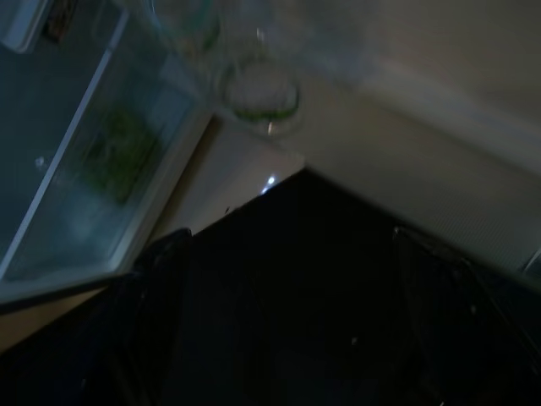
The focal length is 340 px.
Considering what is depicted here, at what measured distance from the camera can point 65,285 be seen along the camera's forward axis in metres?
0.61

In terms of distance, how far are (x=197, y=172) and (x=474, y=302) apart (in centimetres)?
70.2

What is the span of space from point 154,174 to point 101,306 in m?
0.66

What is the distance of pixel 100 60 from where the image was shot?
0.47m

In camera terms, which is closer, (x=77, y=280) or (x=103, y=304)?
(x=103, y=304)

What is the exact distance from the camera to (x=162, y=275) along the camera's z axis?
7.8cm

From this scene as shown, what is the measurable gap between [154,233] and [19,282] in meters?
0.28

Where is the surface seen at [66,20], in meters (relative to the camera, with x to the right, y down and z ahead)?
(-0.276, -0.245, 0.447)

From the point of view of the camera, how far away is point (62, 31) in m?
0.45

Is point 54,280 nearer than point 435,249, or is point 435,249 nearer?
point 435,249

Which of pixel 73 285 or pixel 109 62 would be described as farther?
pixel 73 285

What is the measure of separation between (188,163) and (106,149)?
0.20m

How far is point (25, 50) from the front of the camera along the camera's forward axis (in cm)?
43.1

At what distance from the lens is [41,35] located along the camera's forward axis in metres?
0.45

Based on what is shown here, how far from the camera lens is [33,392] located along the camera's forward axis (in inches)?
2.48

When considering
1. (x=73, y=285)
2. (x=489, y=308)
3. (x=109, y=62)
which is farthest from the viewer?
(x=73, y=285)

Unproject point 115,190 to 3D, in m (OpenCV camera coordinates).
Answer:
(-0.299, -0.024, 0.640)

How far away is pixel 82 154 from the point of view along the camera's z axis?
525 mm

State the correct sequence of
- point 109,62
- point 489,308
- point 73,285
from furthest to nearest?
1. point 73,285
2. point 109,62
3. point 489,308

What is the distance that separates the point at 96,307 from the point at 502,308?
0.08 meters

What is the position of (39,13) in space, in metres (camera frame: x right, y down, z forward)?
(-0.294, -0.239, 0.420)

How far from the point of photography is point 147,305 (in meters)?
0.07
